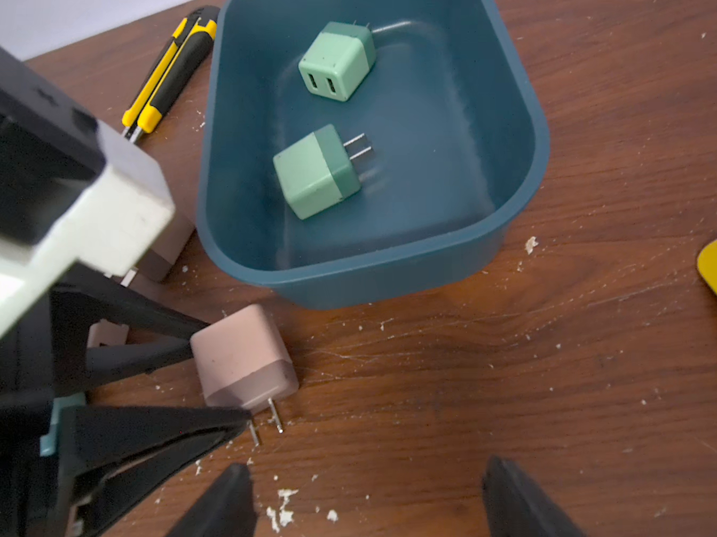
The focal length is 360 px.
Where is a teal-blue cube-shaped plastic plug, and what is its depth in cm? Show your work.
Position in the image: (336, 64)
Edges: (313, 41), (364, 77)
Size in pixels = sqrt((364 - 313)^2 + (77 - 41)^2) = 62 px
Physical size ≈ 4.5 cm
Distance = focal length * physical size / size in pixels = 360 * 4.5 / 62 = 26.1 cm
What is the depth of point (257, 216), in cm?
22.1
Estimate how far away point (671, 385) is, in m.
0.165
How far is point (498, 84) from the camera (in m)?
0.195
